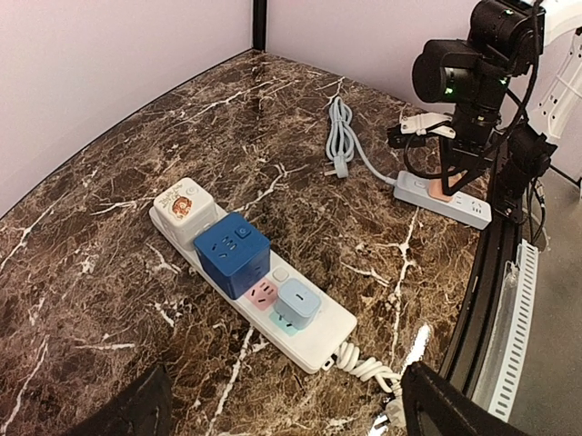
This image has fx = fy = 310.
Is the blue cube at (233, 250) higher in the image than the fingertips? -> Yes
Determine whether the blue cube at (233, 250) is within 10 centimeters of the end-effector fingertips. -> No
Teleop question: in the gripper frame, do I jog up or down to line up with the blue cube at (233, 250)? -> Down
